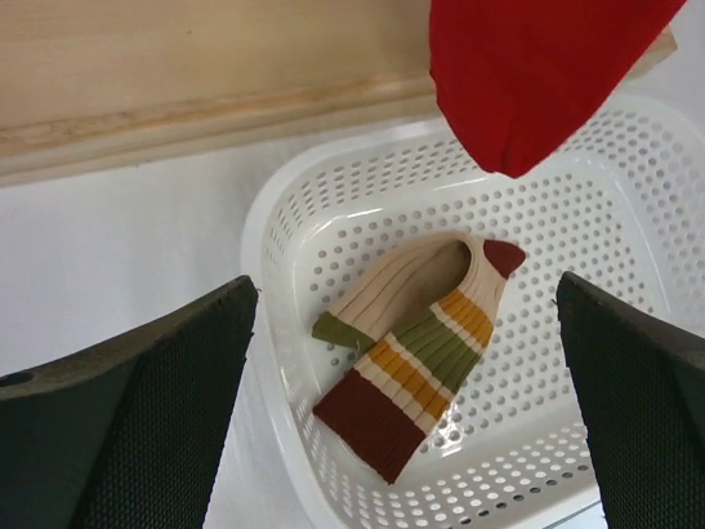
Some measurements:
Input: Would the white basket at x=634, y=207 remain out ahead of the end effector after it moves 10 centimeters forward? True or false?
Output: True
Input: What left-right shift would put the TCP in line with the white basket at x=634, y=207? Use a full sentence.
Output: The off-center distance of the white basket at x=634, y=207 from the gripper centerline is 20.0 centimeters to the right.
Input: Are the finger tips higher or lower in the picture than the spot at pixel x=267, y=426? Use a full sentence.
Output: The finger tips are higher in the picture.
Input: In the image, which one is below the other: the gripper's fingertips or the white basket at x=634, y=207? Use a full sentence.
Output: In the image, the gripper's fingertips are below the white basket at x=634, y=207.
